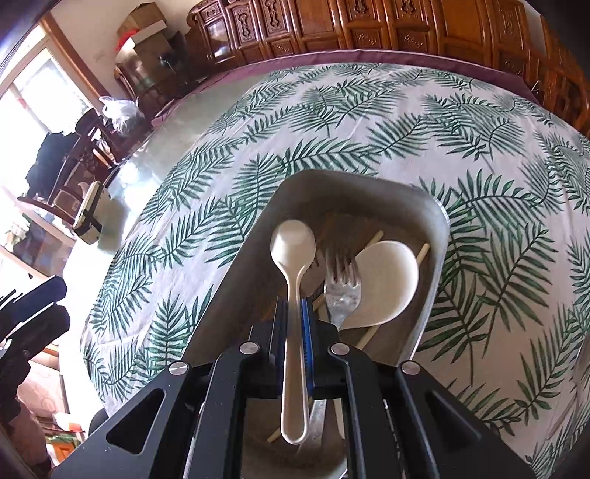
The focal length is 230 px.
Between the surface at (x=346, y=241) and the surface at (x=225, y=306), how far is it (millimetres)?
Around 106 millimetres.

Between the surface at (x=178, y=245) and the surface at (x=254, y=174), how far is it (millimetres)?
Around 129 millimetres.

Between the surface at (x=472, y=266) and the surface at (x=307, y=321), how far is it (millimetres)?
Around 144 millimetres.

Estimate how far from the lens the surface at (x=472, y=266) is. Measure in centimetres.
Around 14.0 centimetres.

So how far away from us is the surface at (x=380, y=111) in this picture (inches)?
Around 10.1 inches.

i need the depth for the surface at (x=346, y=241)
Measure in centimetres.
Around 18.2 centimetres.

